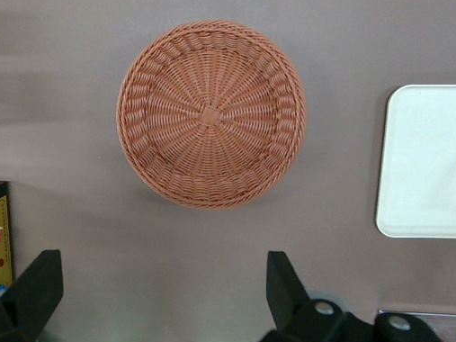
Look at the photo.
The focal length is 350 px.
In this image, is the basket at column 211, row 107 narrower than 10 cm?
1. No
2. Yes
1

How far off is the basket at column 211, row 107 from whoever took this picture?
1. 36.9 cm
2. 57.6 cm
2

